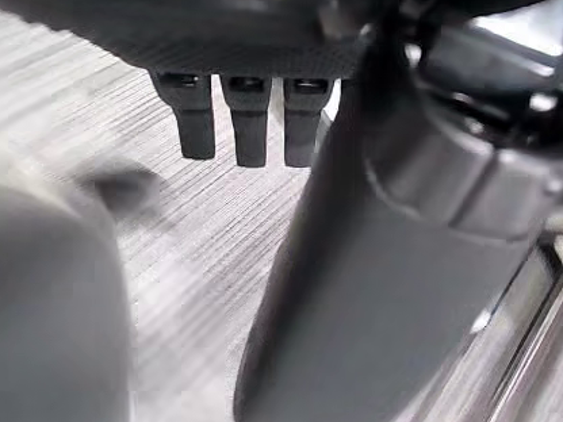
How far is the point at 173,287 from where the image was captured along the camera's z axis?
0.604 m

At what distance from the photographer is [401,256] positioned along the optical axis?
71 mm

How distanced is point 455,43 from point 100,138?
583 mm

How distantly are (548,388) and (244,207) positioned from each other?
1020mm

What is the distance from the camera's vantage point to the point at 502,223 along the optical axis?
6.3 cm

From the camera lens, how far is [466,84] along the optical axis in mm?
58

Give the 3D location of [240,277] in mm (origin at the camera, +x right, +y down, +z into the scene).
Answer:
(-66, 107, 655)

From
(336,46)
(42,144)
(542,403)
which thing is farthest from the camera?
(542,403)

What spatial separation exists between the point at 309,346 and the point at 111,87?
581mm

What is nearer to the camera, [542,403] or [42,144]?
[42,144]

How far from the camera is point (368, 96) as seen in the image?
6.3 cm

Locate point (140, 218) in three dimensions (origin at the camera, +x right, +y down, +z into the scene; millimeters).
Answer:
(-201, 11, 586)

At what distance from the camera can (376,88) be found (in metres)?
0.062

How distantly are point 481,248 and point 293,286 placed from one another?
1.47 inches

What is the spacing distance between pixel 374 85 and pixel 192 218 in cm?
58.1

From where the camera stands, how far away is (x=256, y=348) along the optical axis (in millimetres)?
104

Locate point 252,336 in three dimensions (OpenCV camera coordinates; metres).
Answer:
(-0.008, 0.034, 0.111)

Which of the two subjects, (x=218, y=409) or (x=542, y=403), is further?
(x=542, y=403)

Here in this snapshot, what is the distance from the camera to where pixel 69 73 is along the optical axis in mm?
554

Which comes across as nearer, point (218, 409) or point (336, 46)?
point (336, 46)

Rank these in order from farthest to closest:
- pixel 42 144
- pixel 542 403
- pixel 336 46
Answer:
pixel 542 403 → pixel 42 144 → pixel 336 46

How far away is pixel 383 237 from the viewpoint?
0.069 meters

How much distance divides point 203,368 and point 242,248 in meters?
0.190
